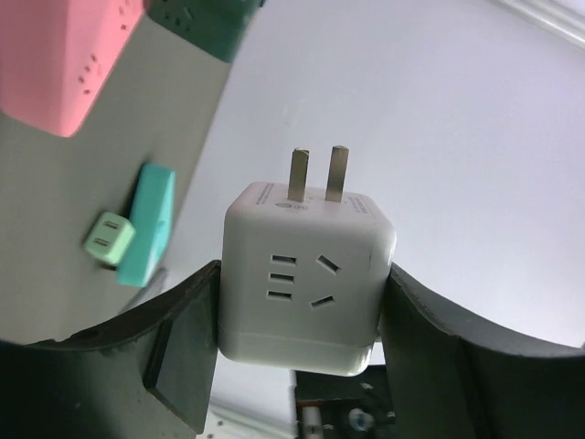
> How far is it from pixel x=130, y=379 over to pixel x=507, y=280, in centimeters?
84.5 cm
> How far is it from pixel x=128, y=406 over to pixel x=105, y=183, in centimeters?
30.0 cm
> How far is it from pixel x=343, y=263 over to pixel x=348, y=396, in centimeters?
17.4 cm
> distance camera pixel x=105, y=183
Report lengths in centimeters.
32.2 cm
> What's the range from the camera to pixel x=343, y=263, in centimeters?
11.4 cm
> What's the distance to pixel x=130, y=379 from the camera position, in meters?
0.067 m
